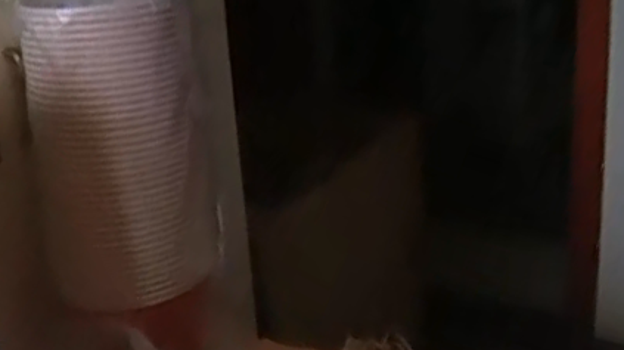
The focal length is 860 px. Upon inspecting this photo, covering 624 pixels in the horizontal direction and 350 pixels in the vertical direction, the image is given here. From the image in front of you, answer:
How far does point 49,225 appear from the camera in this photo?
0.845m

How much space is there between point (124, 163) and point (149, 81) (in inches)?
3.36

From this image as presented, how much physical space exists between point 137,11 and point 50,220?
9.30 inches

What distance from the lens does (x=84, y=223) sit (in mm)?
839

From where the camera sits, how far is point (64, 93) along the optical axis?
30.89 inches

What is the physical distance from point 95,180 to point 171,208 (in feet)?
0.259

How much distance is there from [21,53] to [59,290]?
0.796ft

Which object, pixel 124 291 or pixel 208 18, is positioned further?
pixel 208 18

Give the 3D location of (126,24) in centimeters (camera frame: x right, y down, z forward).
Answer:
(-16.6, -13.4, 75.7)

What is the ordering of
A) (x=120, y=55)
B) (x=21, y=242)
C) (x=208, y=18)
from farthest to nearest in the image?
(x=208, y=18), (x=21, y=242), (x=120, y=55)

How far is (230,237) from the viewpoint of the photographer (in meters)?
1.222

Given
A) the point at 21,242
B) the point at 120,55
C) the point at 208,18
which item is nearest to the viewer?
the point at 120,55

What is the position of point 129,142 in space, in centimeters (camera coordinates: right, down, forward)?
(-17.4, -3.1, 80.7)

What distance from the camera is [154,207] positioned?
828 mm

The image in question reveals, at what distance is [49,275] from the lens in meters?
0.865

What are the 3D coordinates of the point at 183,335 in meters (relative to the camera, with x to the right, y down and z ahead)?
(-0.130, 0.163, 0.863)

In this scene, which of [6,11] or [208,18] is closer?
[6,11]

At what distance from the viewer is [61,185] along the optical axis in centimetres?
82.7

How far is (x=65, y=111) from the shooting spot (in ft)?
2.611

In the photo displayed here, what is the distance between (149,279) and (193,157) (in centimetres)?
13.3

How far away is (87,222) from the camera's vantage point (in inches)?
33.00

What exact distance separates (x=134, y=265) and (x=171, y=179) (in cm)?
9.8
